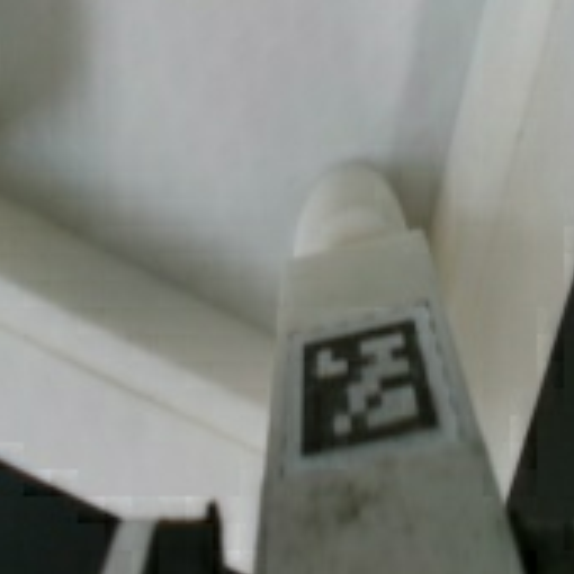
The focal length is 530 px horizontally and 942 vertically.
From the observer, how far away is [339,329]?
0.094m

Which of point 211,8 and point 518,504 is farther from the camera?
point 518,504

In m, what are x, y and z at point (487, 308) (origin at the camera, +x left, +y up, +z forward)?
(-0.047, -0.003, 0.122)

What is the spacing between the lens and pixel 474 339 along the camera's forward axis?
12.4 centimetres

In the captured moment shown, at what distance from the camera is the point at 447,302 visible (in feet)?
0.403

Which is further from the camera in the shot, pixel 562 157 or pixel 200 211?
pixel 200 211

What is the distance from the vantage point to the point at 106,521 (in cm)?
17.1

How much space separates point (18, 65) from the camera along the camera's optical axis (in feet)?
0.469

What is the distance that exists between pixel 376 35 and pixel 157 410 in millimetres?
76

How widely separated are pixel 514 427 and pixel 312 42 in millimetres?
75

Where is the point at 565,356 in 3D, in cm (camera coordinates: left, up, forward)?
(-8.2, -1.2, 15.2)

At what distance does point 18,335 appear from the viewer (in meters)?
0.131

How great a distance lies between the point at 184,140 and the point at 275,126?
2.4cm

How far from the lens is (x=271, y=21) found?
0.449 feet

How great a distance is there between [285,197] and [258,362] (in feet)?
0.086

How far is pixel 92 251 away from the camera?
0.492 ft

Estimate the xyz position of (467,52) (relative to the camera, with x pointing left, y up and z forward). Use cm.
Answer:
(-4.7, 3.4, 13.5)

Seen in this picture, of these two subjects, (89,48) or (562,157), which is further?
(89,48)

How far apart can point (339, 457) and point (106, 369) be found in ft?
0.252

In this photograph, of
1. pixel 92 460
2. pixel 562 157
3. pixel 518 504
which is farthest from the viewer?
pixel 518 504

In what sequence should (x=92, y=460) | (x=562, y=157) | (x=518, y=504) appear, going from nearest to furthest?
(x=562, y=157), (x=92, y=460), (x=518, y=504)

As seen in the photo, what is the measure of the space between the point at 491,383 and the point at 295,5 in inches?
2.84

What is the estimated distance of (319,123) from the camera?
0.463ft
